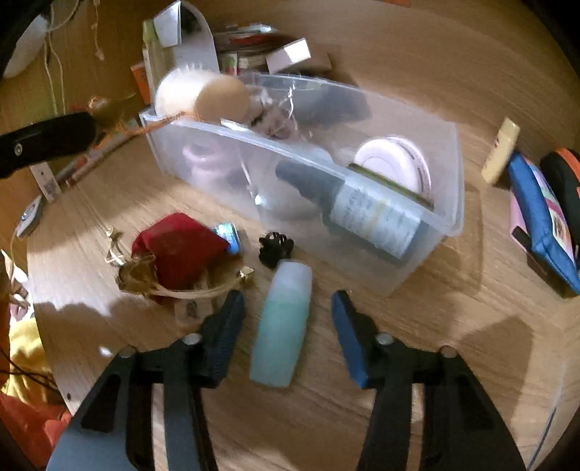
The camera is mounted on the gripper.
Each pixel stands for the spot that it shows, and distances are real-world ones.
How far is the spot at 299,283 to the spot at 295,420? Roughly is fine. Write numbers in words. eight centimetres
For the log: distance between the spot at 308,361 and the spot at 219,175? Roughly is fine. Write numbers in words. fourteen centimetres
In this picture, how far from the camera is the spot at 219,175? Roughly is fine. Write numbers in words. fifteen centimetres
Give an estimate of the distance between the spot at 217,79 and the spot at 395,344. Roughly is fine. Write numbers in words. nineteen centimetres
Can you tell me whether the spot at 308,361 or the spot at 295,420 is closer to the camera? the spot at 295,420
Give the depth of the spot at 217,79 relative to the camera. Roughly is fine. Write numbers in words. twelve centimetres
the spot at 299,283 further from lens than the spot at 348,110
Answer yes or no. no
